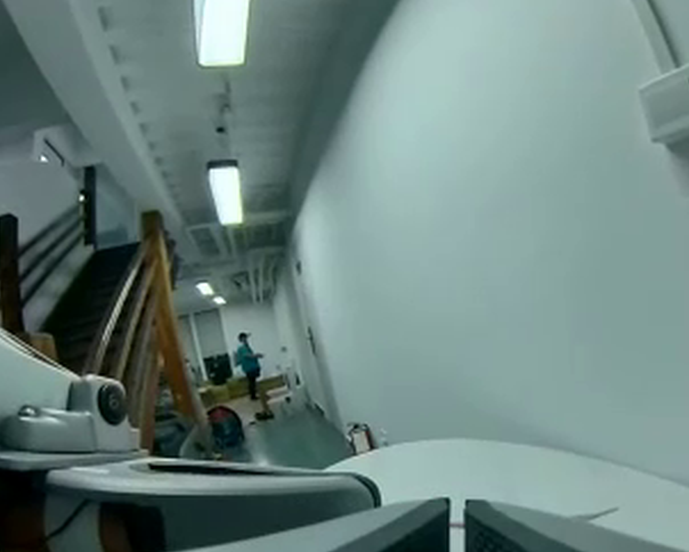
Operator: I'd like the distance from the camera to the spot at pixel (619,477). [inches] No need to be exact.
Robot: 15 in.
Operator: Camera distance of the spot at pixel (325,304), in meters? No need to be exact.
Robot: 2.83 m.
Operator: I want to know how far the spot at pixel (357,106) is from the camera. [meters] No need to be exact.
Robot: 1.57 m.
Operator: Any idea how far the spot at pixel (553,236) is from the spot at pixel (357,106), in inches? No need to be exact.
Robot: 49 in.
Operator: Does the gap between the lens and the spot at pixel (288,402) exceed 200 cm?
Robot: Yes.
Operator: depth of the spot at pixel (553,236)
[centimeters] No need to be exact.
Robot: 58 cm.
